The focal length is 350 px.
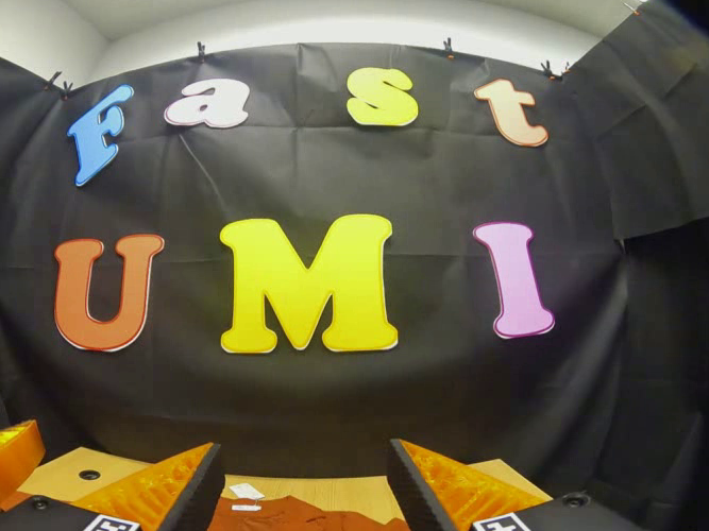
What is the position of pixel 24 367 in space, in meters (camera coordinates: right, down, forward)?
(-0.660, 0.219, 0.411)

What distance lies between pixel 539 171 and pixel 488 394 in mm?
499

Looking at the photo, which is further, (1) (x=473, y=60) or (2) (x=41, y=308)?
(1) (x=473, y=60)

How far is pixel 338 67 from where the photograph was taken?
57.9 centimetres

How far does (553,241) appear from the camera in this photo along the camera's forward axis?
1.916ft

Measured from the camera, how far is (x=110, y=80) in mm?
511

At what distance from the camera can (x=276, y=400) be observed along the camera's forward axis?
518mm

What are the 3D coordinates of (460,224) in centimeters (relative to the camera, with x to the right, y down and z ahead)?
(18.6, -8.3, 57.1)

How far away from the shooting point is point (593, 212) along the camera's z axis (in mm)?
604

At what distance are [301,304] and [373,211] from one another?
0.683ft

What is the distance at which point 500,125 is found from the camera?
0.603 m

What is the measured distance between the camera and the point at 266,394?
51.8 centimetres

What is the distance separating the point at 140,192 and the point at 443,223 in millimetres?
544

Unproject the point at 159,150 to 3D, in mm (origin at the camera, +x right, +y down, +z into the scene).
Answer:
(-356, -260, 535)

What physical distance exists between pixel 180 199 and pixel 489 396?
694mm

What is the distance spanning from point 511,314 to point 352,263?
1.000 ft

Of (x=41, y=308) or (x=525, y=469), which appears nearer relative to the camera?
(x=41, y=308)

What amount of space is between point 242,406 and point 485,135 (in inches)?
28.68

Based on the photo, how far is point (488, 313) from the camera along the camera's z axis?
21.96 inches

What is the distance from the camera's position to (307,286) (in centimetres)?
53.8
